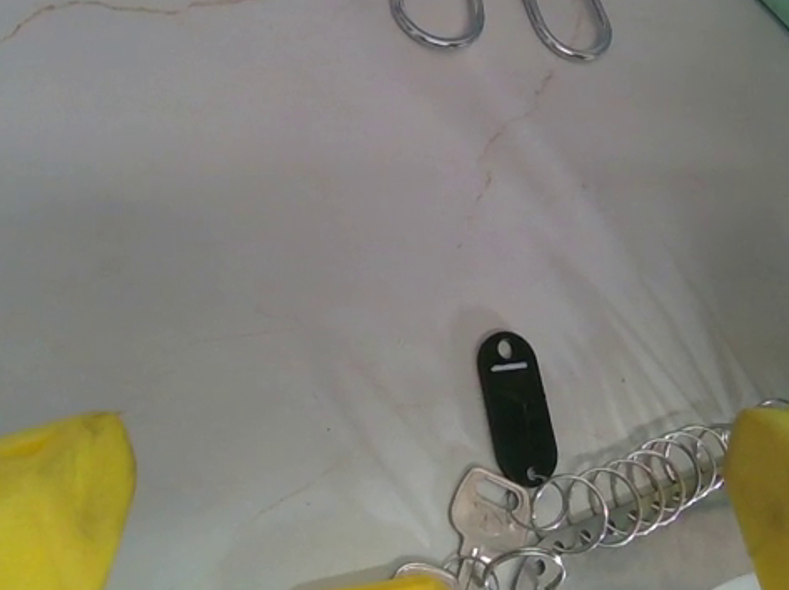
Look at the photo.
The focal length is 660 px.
[request] Looking at this image, is the gripper to the left of the black tag at 517,397? True or false?
[reply] true
[request] Please state whether the silver key at 487,510 is down or up from the black tag at 517,397 in the image frame.
[reply] down
[request] in the photo, which way should the gripper shift sideways to get in line with the silver key at 487,510?
[reply] right
